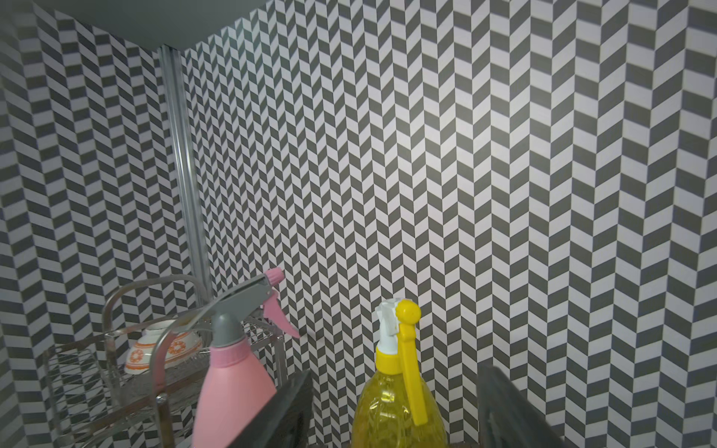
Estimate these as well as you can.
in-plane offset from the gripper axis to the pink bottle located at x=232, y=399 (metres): 0.126 left, then 0.127 down
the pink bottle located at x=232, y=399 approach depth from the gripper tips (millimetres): 69
